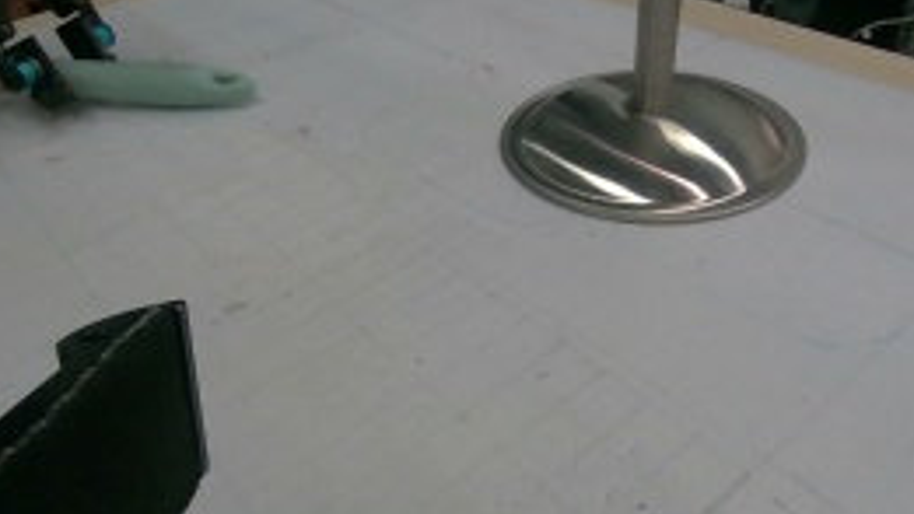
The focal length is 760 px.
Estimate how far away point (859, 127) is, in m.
0.374
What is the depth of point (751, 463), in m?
0.230
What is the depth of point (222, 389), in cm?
26.9
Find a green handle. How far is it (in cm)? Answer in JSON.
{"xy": [117, 82], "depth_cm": 44.2}
